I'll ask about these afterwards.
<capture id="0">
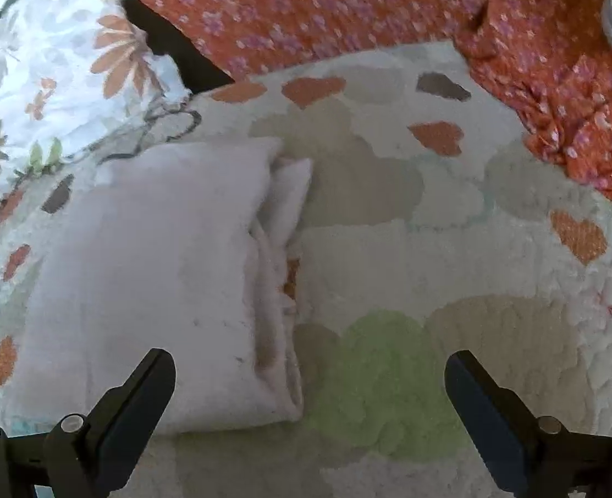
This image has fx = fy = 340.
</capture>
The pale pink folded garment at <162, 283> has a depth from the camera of 201 millimetres.
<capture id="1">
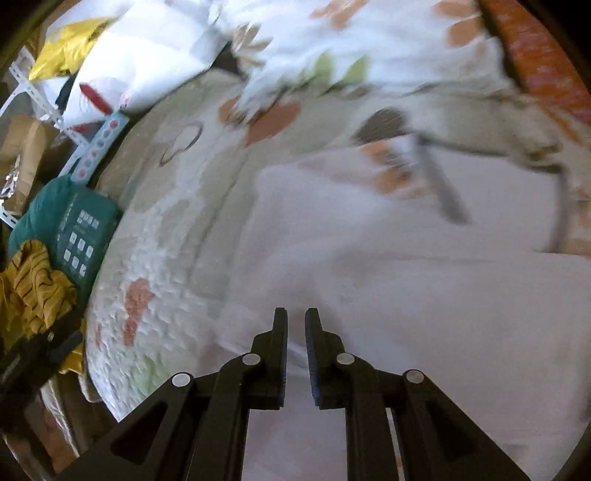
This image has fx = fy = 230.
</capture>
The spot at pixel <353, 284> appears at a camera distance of 152 millimetres.
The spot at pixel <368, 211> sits 170 millimetres from the camera.
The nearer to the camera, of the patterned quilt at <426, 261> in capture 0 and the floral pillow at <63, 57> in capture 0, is the patterned quilt.
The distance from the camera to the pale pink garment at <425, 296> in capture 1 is 129 millimetres.
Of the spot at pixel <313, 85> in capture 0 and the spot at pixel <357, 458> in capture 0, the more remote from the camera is the spot at pixel <313, 85> in capture 0.
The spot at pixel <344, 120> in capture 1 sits 229 millimetres from the camera.
